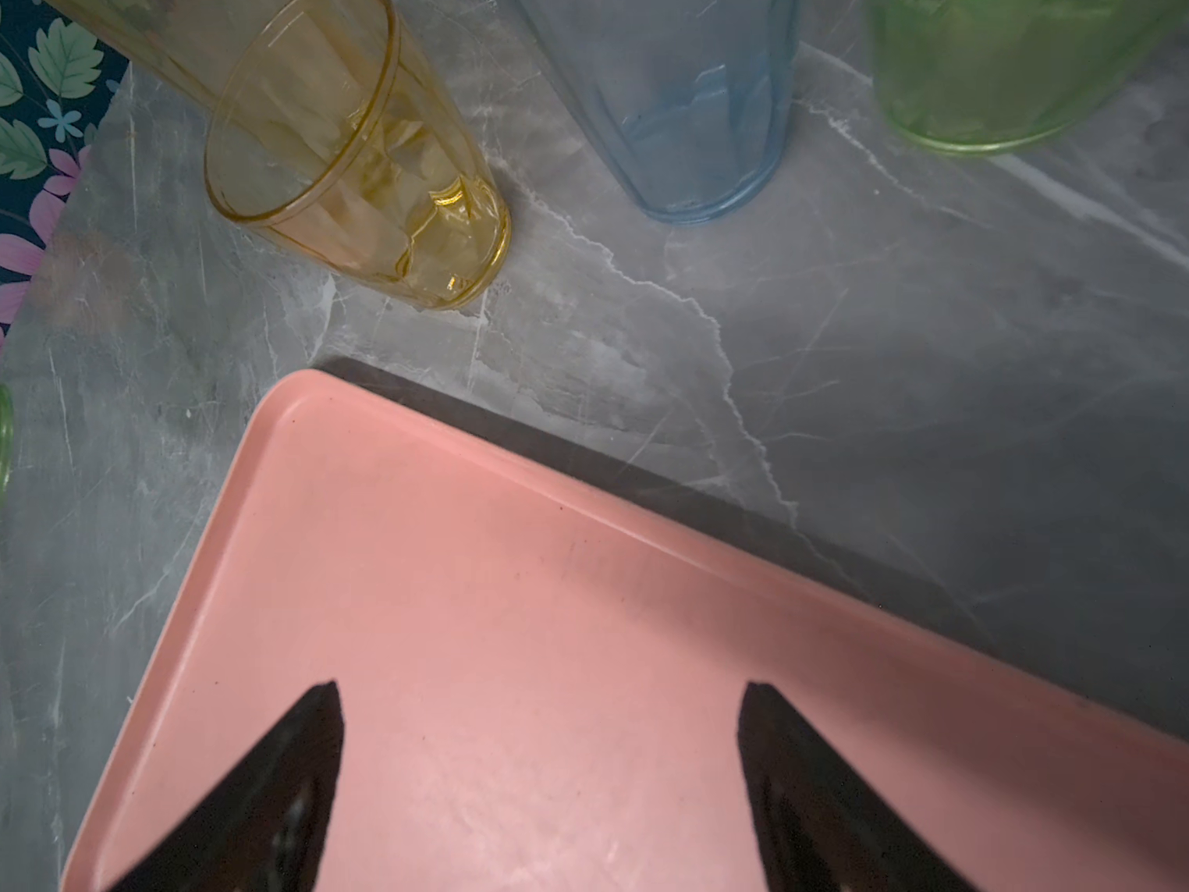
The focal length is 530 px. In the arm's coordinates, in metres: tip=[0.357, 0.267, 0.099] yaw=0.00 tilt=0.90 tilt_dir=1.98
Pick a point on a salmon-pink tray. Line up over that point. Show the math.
Salmon-pink tray: at (539, 636)
Going straight down, the gripper lands at: (648, 666)
Offset right in the image: about -0.037 m
Offset up in the image: about 0.008 m
Image right, in the arm's axes = (cos(yaw), sin(yaw)) = (cos(0.00), sin(0.00)) = (1.000, 0.000)
Image up, in the arm's axes = (-sin(yaw), cos(yaw)) = (0.000, 1.000)
Move = offset right * image right + offset up * image up = -0.037 * (1.000, 0.000) + 0.008 * (0.000, 1.000) = (-0.037, 0.008) m
Target = tip + move = (0.357, 0.267) + (-0.037, 0.008) = (0.320, 0.275) m
Length of the move = sqrt((-0.037)^2 + 0.008^2) = 0.038 m
Lined up already (within 0.02 m)? 0.038 >= 0.02, so no
